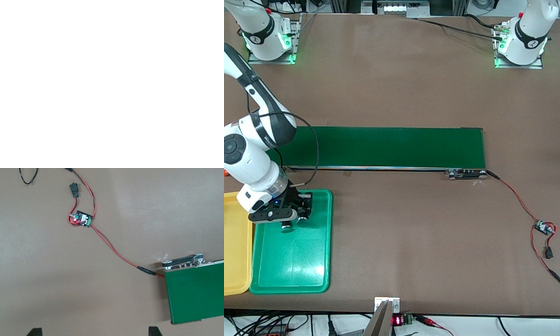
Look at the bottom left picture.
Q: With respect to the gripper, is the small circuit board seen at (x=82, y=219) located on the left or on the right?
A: left
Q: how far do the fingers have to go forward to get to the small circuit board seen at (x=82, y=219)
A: 15 inches
